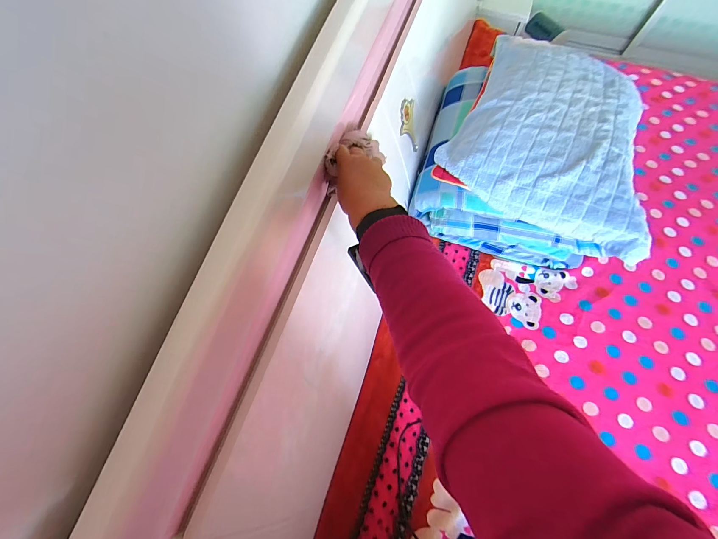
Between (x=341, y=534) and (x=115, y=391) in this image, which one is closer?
(x=115, y=391)

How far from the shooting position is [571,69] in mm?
673

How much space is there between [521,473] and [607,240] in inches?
22.99

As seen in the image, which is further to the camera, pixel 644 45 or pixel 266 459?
pixel 644 45

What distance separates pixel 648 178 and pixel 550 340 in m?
0.625

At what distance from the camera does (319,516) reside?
1.960 feet

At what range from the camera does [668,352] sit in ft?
2.395

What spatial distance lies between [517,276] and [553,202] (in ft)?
0.913

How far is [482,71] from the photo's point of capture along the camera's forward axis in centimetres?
83.7

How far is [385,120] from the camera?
0.648 meters

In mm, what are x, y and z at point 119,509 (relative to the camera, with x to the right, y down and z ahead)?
(-184, 185, 244)

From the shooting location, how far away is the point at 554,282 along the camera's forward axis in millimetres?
802

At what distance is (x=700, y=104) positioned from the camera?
1.029m

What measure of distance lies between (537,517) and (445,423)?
63 mm

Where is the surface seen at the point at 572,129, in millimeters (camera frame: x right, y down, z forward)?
(409, -268, 606)

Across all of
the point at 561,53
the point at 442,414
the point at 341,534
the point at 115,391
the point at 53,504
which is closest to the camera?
the point at 442,414

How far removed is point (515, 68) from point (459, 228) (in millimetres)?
365

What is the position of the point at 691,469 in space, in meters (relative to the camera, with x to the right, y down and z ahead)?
(0.695, 0.417, 0.660)

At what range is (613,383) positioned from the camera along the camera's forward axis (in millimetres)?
715

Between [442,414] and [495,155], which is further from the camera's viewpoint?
[495,155]

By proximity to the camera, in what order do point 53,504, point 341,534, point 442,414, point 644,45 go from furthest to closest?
point 644,45, point 341,534, point 53,504, point 442,414

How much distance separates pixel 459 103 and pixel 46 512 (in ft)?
3.177

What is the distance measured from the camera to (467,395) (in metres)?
0.197
